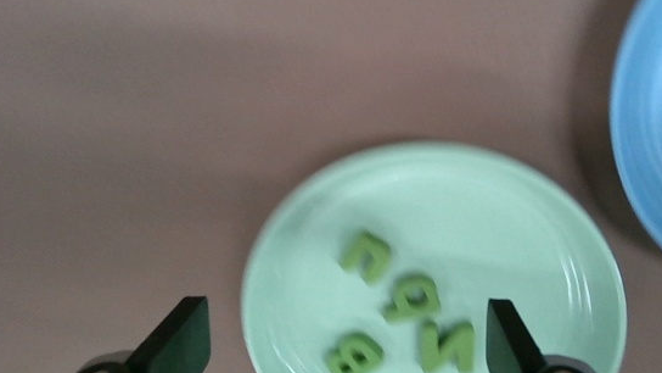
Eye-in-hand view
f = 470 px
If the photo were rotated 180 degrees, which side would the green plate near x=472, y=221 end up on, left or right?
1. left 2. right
1. left
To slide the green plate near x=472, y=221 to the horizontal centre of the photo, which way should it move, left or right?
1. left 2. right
1. left
